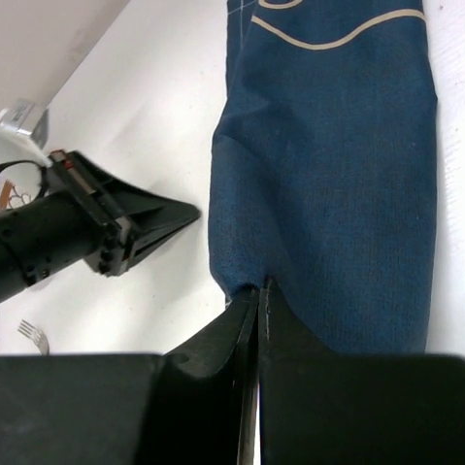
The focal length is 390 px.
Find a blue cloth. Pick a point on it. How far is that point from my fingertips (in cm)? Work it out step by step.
Where the fingertips would meet: at (264, 285), depth ≈ 14.9 cm
Blue cloth: at (324, 201), depth ≈ 25.5 cm
Ahead = object depth - fingertip depth = 25.5 - 14.9 = 10.6 cm
Right of the fingertips ≈ 3.6 cm
Down from the fingertips ≈ -4.2 cm
Distance = √(ahead² + right² + down²) = √(10.6² + 3.6² + (-4.2)²) = 12.0 cm
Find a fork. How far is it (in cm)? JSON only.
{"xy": [26, 329], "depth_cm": 59.5}
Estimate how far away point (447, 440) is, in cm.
2.9
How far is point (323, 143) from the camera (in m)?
0.27
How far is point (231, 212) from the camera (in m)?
0.21
